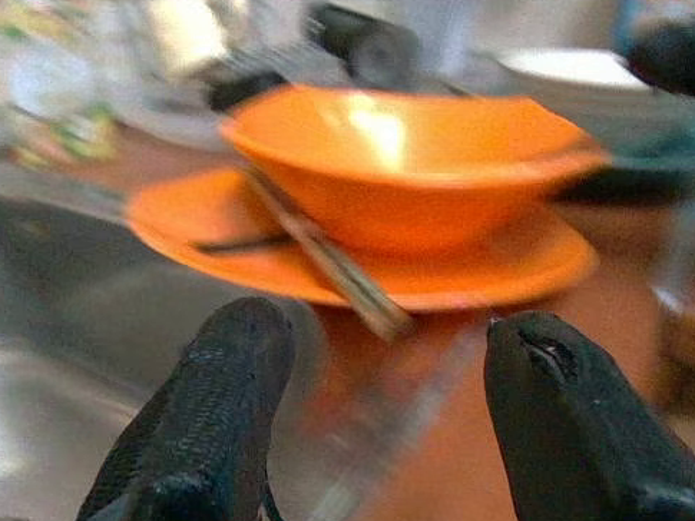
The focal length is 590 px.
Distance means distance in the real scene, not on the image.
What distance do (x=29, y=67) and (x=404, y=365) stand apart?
0.38 m

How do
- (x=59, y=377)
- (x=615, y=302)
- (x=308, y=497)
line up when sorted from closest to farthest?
(x=308, y=497) < (x=615, y=302) < (x=59, y=377)

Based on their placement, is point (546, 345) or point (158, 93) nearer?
point (546, 345)

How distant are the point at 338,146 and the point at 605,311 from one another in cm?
18.3

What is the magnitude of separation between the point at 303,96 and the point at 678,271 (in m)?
0.24

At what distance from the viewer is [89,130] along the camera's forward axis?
0.47 metres

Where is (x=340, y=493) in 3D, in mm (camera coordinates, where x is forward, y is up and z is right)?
(175, -72, -2)

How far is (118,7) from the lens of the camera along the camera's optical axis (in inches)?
24.22

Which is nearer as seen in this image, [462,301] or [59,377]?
[462,301]

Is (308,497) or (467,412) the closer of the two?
(308,497)

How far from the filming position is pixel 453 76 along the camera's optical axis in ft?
2.35

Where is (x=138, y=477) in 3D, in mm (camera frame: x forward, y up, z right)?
(60, -23, -22)

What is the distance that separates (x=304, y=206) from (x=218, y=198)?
0.294 feet

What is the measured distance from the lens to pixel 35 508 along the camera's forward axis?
1.185 ft

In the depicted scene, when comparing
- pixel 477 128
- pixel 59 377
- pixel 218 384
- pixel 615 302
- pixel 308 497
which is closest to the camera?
pixel 218 384

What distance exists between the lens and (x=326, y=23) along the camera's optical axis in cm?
69.1

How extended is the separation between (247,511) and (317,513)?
0.11 m

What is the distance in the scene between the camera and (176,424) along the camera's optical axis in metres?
0.06

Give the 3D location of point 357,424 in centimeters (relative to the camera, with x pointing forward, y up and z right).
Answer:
(20.1, -5.8, 0.3)

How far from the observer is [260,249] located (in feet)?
0.96

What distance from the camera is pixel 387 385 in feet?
0.72

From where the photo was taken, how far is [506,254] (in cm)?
29.5

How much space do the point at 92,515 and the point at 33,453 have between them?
40.5 centimetres
